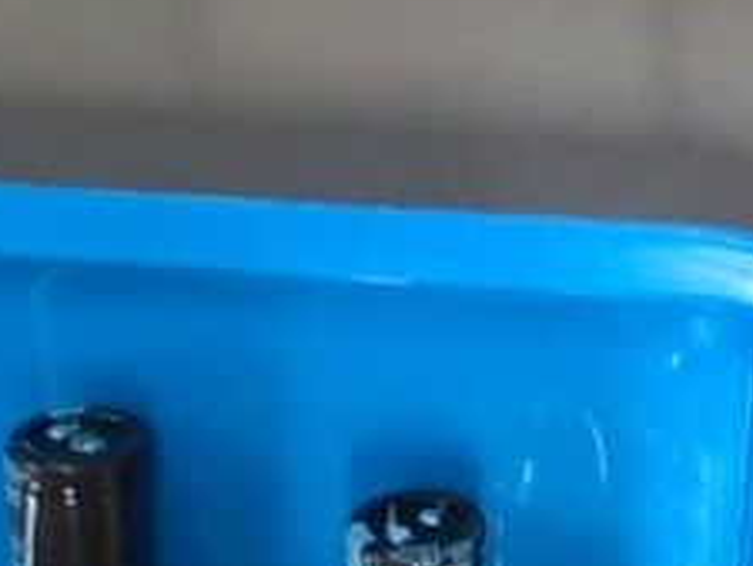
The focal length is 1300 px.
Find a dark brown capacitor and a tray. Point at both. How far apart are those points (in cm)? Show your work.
Dark brown capacitor: pixel (78, 460), depth: about 27.4 cm
Tray: pixel (650, 396), depth: about 28.4 cm
Gap in the image plane: about 12.3 cm
Depth gap = 28.4 - 27.4 = 1.0 cm
Total distance = sqrt(gap in the image plane^2 + depth gap^2) = sqrt(12.3^2 + 1.0^2) = 12.3 cm
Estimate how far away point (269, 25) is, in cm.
27.5
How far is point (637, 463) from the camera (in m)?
0.288
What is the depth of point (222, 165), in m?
0.283
